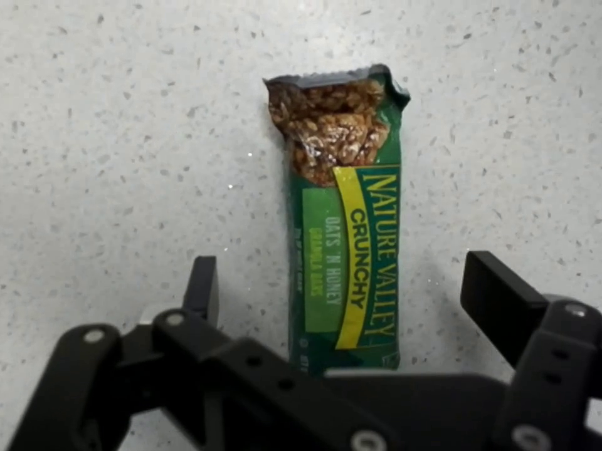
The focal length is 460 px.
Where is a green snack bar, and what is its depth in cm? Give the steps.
Pixel: (335, 110)
Endpoints: (335, 73), (362, 366)
Size in the image = √((362 - 335)² + (366 - 73)²) = 294 px
True size ≈ 10.6 cm
Distance = focal length · true size / size in the image = 460 · 10.6 / 294 = 16.6 cm
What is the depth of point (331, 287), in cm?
16.7
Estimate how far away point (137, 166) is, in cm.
17.9
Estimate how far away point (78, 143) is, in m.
0.177
